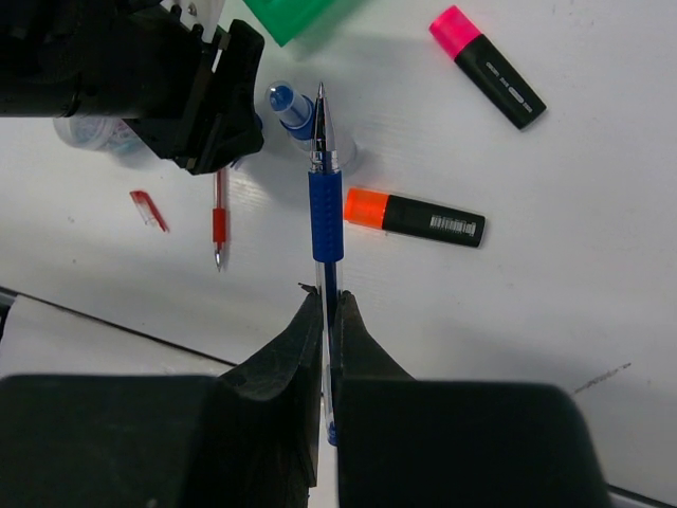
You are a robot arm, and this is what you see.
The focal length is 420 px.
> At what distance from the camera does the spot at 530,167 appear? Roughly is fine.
About 12 inches.
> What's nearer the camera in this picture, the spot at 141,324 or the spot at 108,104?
The spot at 108,104.
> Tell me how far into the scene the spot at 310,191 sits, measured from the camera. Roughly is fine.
About 5 inches.
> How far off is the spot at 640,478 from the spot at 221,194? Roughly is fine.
About 15 inches.
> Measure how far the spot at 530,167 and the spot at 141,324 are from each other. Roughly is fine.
About 14 inches.
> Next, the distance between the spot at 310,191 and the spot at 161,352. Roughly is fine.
About 12 inches.
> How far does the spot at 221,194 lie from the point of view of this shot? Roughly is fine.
About 14 inches.
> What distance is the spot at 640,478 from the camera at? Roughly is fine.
About 11 inches.
